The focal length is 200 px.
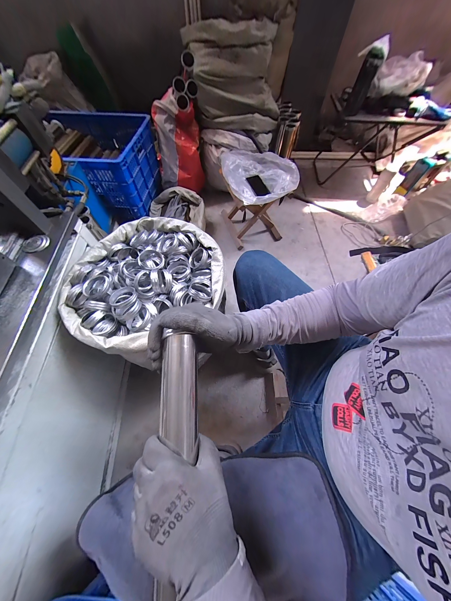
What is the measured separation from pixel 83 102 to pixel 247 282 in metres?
2.027

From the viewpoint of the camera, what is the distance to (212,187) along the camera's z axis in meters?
1.377

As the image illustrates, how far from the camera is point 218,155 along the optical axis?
1137 mm

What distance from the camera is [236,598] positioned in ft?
0.561

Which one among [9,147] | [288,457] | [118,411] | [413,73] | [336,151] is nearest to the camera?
[288,457]

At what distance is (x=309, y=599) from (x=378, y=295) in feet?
1.397

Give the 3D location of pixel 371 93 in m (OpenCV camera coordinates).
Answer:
(0.798, -1.133, 1.099)

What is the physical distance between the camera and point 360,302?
1.035 ft

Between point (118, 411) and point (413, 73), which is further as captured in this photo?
point (413, 73)

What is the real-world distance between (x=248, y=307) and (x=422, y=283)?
13.72 inches

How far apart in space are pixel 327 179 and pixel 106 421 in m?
1.833

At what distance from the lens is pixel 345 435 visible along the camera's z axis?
29.3 centimetres

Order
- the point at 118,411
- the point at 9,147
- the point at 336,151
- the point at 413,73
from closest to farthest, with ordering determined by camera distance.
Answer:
the point at 9,147 → the point at 118,411 → the point at 413,73 → the point at 336,151

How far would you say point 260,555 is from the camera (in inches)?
10.32

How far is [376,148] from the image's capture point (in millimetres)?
1516

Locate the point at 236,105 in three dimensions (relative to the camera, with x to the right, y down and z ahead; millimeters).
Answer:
(57, -1050, 1081)

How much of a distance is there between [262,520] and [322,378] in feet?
0.815

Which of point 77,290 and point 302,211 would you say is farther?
point 302,211

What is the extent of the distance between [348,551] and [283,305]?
35.3 centimetres

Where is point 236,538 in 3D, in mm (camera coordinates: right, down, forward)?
(12, 247, 208)

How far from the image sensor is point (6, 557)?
1.052 ft

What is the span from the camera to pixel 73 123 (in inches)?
45.35

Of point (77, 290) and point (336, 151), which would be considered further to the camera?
point (336, 151)
